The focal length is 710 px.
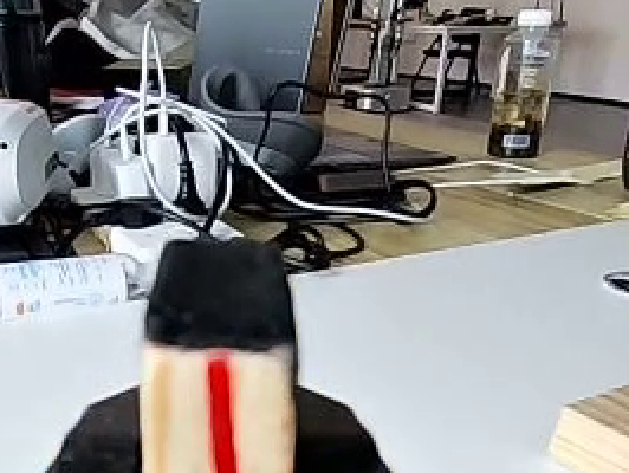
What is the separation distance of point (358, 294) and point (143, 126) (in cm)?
24.5

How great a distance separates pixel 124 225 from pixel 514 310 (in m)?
0.295

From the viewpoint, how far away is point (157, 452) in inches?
2.26

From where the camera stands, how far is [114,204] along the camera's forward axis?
22.90 inches

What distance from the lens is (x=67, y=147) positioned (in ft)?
2.111

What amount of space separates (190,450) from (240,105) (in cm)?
86.2

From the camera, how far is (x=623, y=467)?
0.292 m

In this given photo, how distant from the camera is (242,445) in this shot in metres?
0.058

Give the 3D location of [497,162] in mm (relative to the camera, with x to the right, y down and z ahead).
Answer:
(236, -90, 1019)

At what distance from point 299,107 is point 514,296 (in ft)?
1.377

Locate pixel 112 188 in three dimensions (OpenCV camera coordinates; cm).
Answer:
(-16.8, -4.1, 59.8)

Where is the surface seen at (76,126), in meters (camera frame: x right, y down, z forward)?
(-0.222, -0.102, 0.682)

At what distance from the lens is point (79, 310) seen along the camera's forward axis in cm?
43.8

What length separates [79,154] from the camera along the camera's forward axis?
63.1cm

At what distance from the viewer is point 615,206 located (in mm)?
804

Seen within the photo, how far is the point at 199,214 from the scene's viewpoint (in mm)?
585
